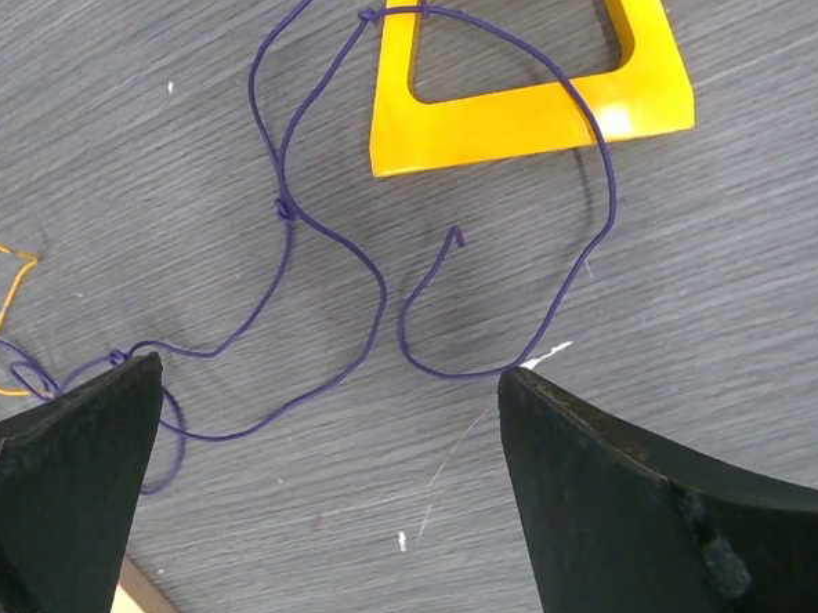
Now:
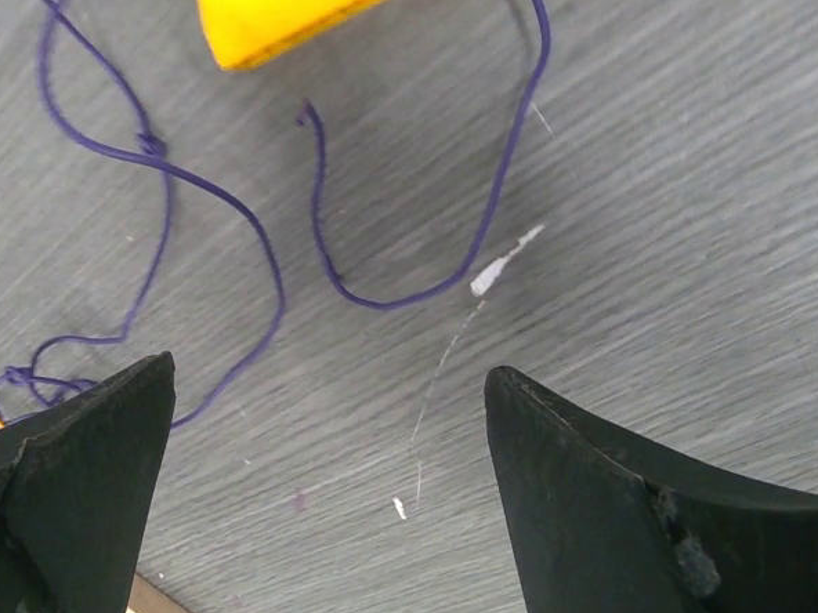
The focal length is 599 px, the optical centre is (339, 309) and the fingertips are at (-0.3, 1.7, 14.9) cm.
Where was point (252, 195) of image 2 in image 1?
[354, 268]
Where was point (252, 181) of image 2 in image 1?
[358, 258]
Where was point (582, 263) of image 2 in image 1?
[592, 375]
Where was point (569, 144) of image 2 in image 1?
[603, 290]
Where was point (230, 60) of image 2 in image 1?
[383, 171]
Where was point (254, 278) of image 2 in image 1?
[336, 331]
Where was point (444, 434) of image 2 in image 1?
[456, 485]
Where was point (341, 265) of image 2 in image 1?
[411, 338]
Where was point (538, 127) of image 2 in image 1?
[583, 273]
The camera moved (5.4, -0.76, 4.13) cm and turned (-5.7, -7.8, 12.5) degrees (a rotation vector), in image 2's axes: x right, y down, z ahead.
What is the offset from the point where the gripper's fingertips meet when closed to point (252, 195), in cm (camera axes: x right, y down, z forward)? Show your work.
In image 1: (354, 268)
Lens distortion: small
Without the rotation = (354, 268) rotated by (5.7, 7.8, -12.5) degrees = (420, 196)
Parallax in x = 420 - 252 = 168 px
Pixels from centre = 420 - 339 = 81 px
Depth = (focal length * move right - pixels from centre * move ahead) / parallax = (599 * 5.4 - 81 * 4.13) / 168 = (3234.6 - 334.53) / 168 = 2900.07 / 168 = 17.3 cm
Right of the camera = (x - centre x) * depth / focal length = (252 - 339) * 17.3 / 599 = -2.5 cm
Down from the camera = (y - centre y) * depth / focal length = (195 - 309) * 17.3 / 599 = -3.3 cm
From the fingertips = (right, down, depth) - fingertips = (-2.5, -3.3, 17.3) - (-0.3, 1.7, 14.9) = (-2.2, -5.0, 2.4) cm
Would closing now pinch that exact spot? no
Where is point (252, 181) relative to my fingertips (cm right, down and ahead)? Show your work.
In image 1: (358, 258)
Lens distortion: small
Without the rotation = (358, 258) rotated by (5.7, 7.8, -12.5) degrees = (422, 185)
Parallax in x = 422 - 252 = 170 px
Pixels from centre = 422 - 339 = 83 px
Depth = (focal length * move right - pixels from centre * move ahead) / parallax = (599 * 5.4 - 83 * 4.13) / 170 = (3234.6 - 342.79) / 170 = 2891.81 / 170 = 17.0 cm
Right of the camera = (x - centre x) * depth / focal length = (252 - 339) * 17.0 / 599 = -2.5 cm
Down from the camera = (y - centre y) * depth / focal length = (181 - 309) * 17.0 / 599 = -3.6 cm
From the fingertips = (right, down, depth) - fingertips = (-2.5, -3.6, 17.0) - (-0.3, 1.7, 14.9) = (-2.2, -5.3, 2.1) cm
Would closing now pinch that exact spot? no
